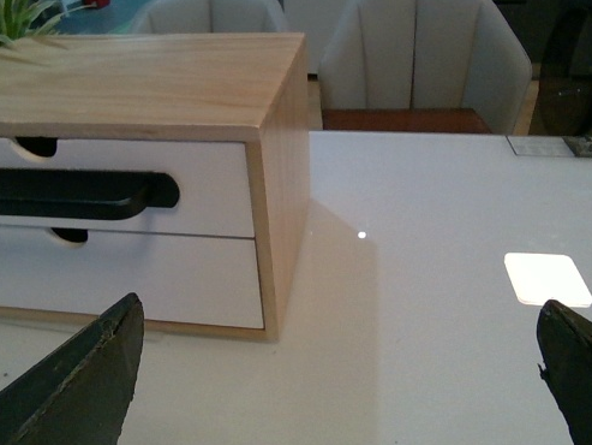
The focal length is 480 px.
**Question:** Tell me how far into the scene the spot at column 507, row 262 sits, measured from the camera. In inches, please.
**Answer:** 21.1 in

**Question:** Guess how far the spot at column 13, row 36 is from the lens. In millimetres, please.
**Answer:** 604 mm

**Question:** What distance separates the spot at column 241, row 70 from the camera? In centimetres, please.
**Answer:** 42.2 cm

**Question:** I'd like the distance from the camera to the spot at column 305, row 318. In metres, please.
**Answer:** 0.471 m

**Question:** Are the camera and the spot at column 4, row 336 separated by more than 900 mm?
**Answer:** No

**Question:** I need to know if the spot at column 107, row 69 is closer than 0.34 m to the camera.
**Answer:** No

